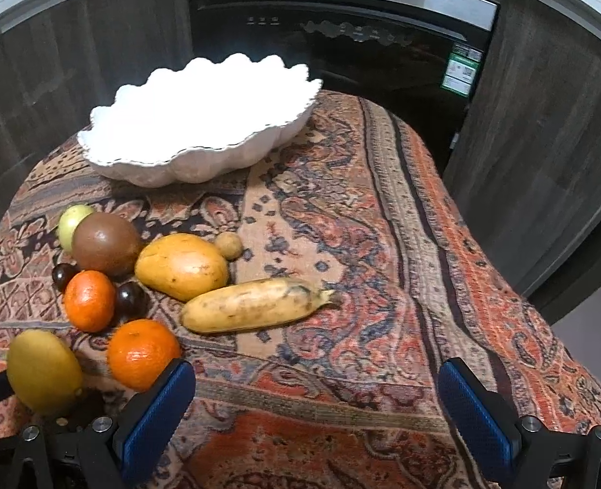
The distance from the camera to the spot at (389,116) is 39.6cm.
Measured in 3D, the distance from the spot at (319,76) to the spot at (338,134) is 23.3cm.
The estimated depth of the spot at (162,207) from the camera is 27.0cm.
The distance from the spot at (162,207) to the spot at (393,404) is 26.0cm.
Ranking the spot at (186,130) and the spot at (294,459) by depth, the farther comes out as the spot at (186,130).
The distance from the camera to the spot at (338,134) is 35.0cm.
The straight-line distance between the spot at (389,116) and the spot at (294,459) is 42.6cm.
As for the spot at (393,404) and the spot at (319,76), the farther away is the spot at (319,76).
